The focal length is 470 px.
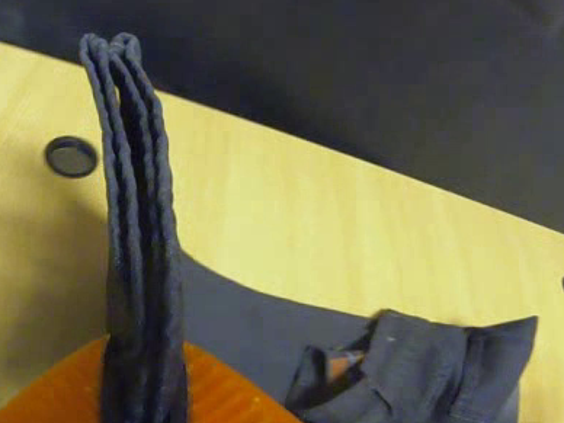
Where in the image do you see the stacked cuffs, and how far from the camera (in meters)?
[131,201], 0.134 meters

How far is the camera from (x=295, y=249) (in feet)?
1.600

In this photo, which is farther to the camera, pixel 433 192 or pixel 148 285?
pixel 433 192

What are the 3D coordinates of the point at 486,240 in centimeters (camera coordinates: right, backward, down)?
(30.3, -63.7, 5.5)

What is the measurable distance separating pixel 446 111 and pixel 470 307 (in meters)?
0.271

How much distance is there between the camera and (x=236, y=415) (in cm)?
10.3

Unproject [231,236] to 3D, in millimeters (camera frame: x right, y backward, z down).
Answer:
(-49, -458, 28)

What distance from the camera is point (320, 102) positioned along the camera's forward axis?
54.9 centimetres

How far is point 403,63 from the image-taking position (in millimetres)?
493

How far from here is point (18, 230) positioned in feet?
1.124

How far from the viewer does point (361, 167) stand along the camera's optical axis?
61.8 cm

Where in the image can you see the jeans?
(422, 384)

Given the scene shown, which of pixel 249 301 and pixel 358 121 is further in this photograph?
pixel 358 121

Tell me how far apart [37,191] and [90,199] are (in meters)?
0.051

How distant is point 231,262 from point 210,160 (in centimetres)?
14.1

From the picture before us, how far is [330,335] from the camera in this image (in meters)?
0.419

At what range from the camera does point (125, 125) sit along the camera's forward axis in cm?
14.2

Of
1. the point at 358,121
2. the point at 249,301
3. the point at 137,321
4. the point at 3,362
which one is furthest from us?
the point at 358,121

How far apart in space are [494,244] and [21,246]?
0.612 m
